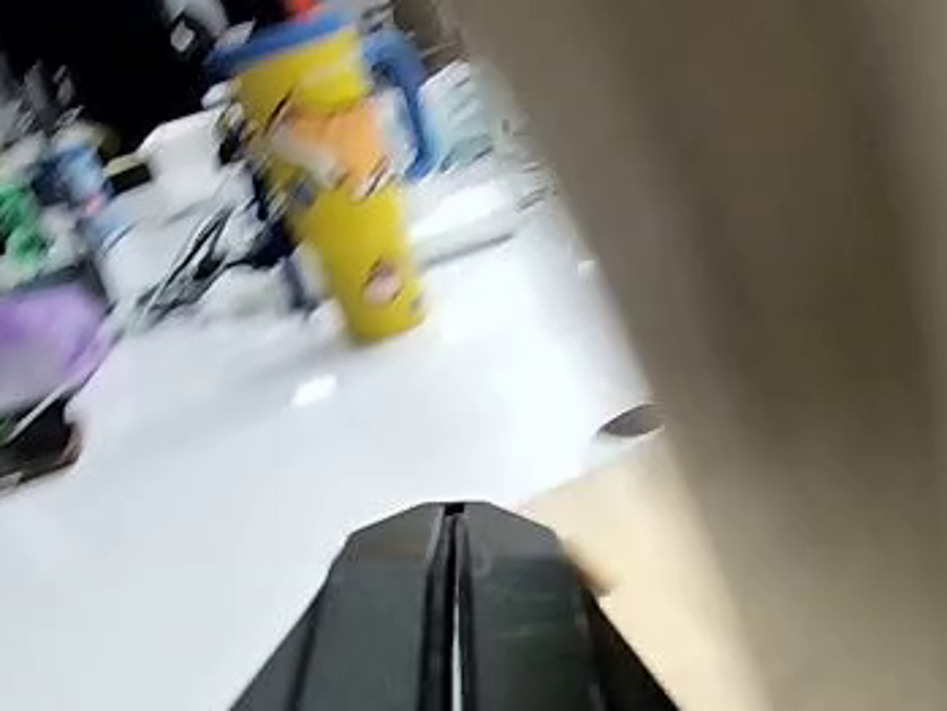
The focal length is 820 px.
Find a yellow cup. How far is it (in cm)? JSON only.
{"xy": [302, 80], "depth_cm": 50.7}
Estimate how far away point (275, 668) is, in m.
0.069
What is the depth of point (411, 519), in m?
0.090
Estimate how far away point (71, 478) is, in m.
0.541
